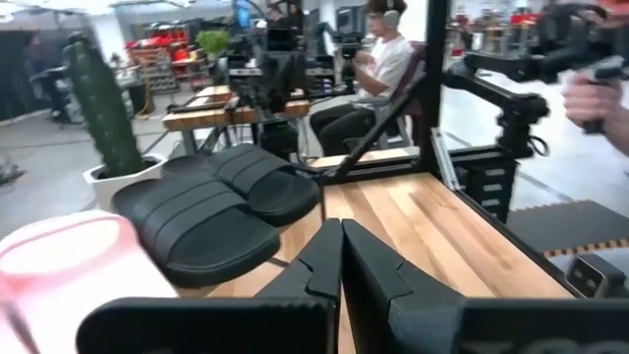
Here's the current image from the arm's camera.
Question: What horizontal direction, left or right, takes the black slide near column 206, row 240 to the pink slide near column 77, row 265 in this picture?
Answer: left

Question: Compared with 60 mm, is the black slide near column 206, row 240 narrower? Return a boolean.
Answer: False

